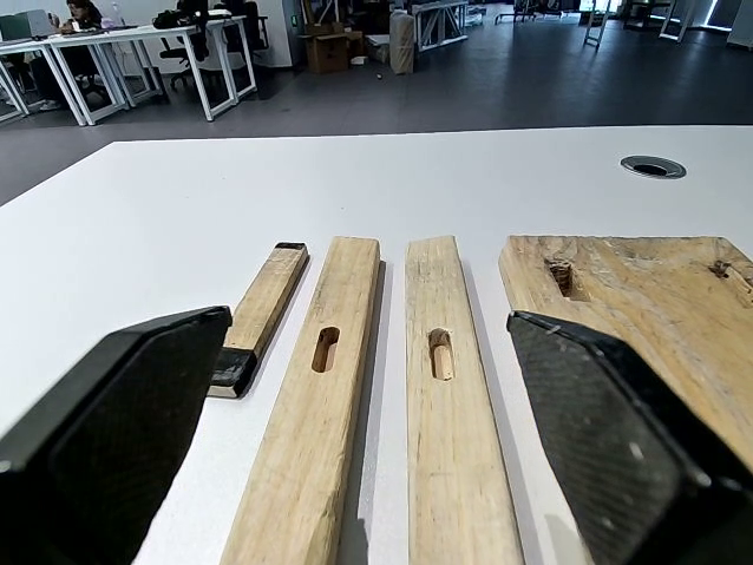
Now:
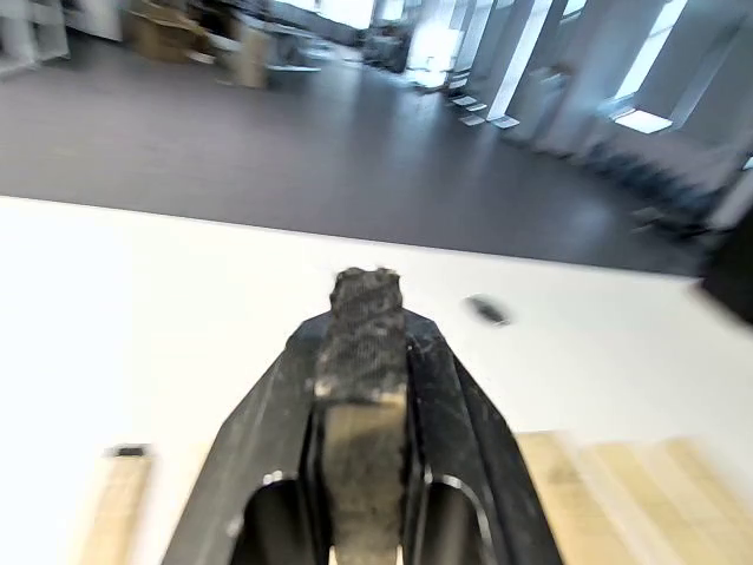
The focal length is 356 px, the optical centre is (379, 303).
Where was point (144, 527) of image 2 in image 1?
[296, 289]
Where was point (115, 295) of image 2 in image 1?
[283, 180]
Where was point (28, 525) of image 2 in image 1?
[225, 283]
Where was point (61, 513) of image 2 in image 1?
[246, 279]
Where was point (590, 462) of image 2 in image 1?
out of view
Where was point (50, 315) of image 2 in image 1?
[243, 192]
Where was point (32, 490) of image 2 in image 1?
[229, 268]
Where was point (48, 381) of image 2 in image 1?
[242, 222]
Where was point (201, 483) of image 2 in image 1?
on the gripper
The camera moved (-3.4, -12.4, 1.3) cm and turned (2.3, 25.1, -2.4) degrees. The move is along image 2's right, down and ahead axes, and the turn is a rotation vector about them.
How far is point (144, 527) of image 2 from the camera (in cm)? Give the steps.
In image 1: (296, 289)
Lens distortion: small
With the camera's turn undone = (296, 289) rotated by (-2.3, -25.1, 2.4) degrees = (99, 294)
Parallax in y = 294 - 527 = -233 px
Pixels from centre = 294 - 303 = -9 px
Depth = (focal length · move down - pixels from centre · move ahead) / parallax = (356 · (-12.4) - (-9) · 1.3) / (-233) = (-4414.4 - (-11.7)) / (-233) = -4402.7 / (-233) = 18.9 cm
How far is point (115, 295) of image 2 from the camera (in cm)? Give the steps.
In image 1: (283, 180)
Lens distortion: small
With the camera's turn undone = (283, 180) rotated by (-2.3, -25.1, 2.4) degrees = (89, 158)
Parallax in y = 158 - 295 = -137 px
Pixels from centre = 158 - 303 = -145 px
Depth = (focal length · move down - pixels from centre · move ahead) / parallax = (356 · (-12.4) - (-145) · 1.3) / (-137) = (-4414.4 - (-188.5)) / (-137) = -4225.9 / (-137) = 30.8 cm
